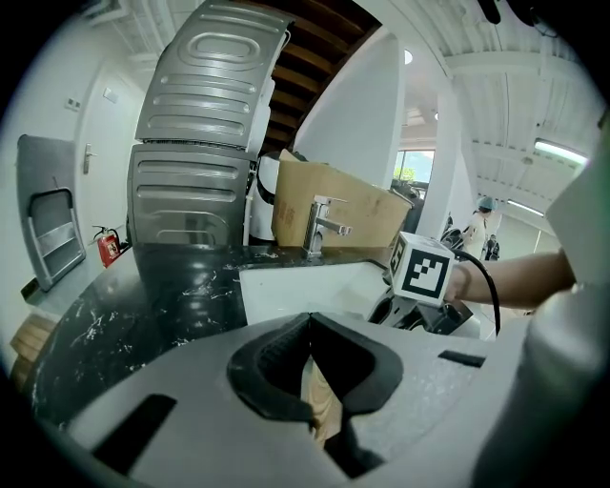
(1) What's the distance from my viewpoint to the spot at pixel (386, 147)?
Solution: 0.793 metres
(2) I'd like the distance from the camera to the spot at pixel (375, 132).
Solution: 0.849 metres
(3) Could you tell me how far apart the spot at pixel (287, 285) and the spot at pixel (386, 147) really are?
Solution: 1.055 metres
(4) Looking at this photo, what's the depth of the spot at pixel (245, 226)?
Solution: 0.621 metres
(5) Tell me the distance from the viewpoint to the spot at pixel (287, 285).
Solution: 0.366 metres
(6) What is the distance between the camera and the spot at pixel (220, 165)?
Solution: 0.473 metres
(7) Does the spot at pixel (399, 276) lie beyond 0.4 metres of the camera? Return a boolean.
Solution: false
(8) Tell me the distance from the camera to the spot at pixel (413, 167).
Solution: 3.566 metres
